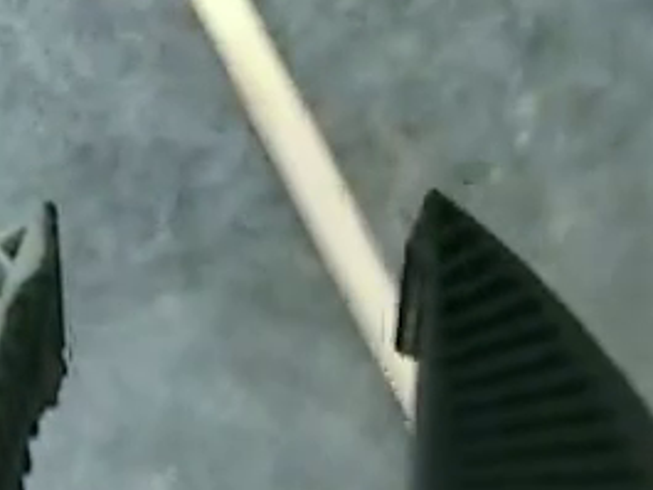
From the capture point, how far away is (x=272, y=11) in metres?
0.14

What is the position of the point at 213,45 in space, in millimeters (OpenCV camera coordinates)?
(-14, -24, 134)

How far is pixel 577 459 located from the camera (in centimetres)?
9.8

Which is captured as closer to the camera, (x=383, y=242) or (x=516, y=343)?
(x=516, y=343)

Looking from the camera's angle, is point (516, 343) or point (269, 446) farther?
point (269, 446)

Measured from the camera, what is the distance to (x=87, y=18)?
0.424 feet

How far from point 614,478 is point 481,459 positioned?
10mm

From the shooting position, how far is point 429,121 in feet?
0.47

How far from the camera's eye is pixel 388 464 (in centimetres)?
15.8

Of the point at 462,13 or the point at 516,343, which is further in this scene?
the point at 462,13

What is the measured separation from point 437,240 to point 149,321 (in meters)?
0.04

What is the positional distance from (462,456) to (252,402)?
56 millimetres

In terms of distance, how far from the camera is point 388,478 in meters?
0.16

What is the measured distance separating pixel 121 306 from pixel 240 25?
0.04m

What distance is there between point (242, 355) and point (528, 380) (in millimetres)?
49

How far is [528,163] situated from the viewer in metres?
0.15

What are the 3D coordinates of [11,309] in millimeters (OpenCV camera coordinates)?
(-32, 7, 111)

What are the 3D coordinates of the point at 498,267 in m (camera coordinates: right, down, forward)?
(0.018, 0.002, 0.124)

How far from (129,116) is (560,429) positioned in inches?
2.46

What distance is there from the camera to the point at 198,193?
139 mm

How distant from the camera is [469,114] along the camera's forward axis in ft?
0.48
